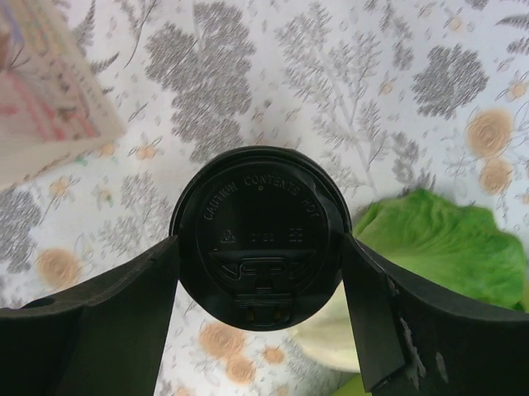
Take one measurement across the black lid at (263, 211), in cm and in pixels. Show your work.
Real size ≈ 9.1 cm
Edge pixels: (240, 328), (276, 147)
Size in pixels = √((276 - 240)² + (328 - 147)²) = 185 px
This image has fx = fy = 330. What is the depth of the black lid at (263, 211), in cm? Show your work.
Depth = focal length · real size / size in pixels = 330 · 9.1 / 185 = 16.2 cm
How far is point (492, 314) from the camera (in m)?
0.064
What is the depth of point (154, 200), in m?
0.291
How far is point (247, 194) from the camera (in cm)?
15.0
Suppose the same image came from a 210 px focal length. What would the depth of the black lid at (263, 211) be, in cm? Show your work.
Depth = focal length · real size / size in pixels = 210 · 9.1 / 185 = 10.3 cm
